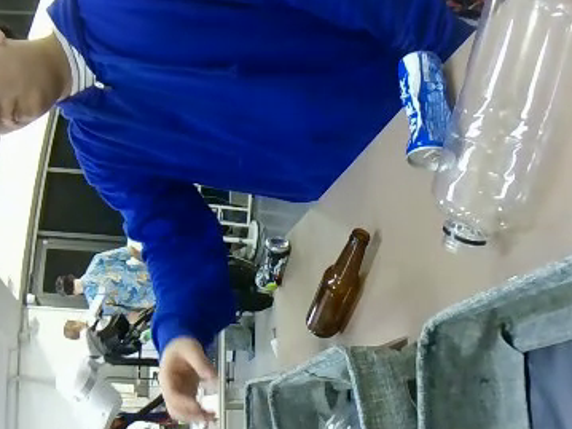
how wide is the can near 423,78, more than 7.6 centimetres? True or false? False.
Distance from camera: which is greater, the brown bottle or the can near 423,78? The brown bottle.
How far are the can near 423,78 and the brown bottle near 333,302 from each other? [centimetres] Approximately 35.5 centimetres.
